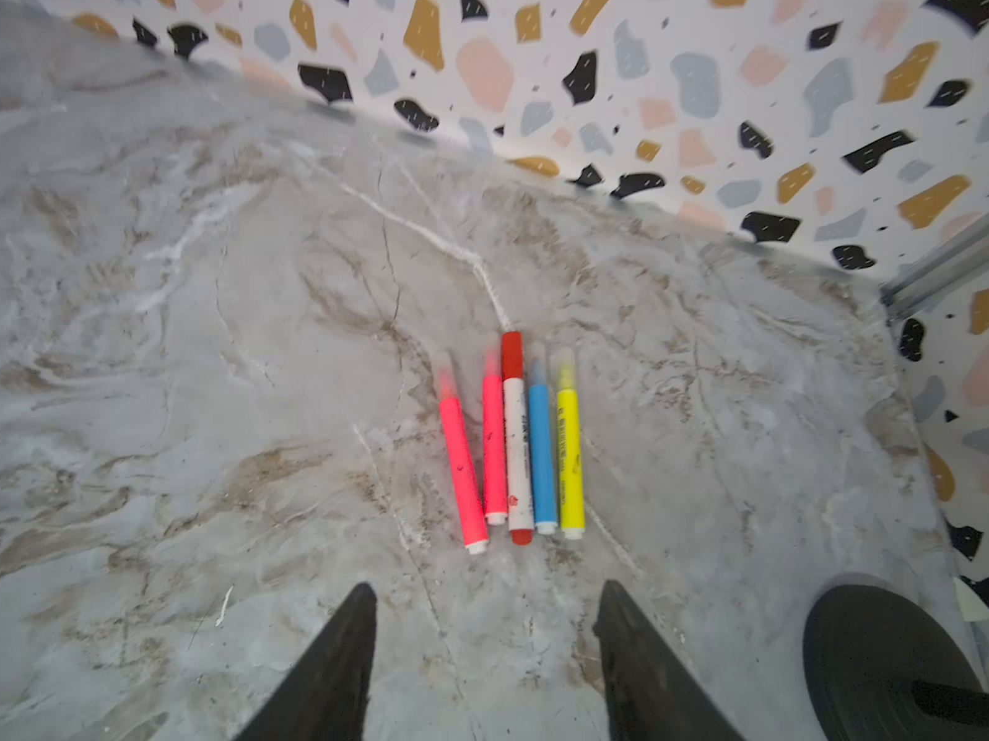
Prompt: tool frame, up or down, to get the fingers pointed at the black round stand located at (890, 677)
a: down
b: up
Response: a

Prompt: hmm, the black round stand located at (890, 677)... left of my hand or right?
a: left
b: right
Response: b

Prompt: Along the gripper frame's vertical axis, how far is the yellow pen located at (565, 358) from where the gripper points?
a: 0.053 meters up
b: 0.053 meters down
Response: b

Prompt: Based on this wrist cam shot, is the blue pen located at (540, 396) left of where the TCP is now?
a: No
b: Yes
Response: a

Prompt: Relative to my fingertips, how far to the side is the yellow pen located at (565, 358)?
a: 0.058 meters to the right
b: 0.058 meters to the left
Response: a

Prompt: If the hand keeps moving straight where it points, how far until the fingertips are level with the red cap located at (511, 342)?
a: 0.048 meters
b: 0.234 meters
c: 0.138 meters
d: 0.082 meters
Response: b

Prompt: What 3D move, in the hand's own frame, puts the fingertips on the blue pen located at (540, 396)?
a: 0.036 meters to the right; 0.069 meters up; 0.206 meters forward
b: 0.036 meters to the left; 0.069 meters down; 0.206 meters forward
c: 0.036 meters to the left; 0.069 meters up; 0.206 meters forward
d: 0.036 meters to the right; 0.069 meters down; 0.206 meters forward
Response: d

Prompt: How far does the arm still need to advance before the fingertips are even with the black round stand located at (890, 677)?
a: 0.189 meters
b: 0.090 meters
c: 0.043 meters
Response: b

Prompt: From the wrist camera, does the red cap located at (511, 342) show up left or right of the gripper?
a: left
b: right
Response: b

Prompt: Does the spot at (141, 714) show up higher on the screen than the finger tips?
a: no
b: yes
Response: a

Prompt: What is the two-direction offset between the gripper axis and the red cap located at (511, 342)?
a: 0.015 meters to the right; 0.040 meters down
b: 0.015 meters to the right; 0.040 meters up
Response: a

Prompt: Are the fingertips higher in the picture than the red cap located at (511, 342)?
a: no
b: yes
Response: a

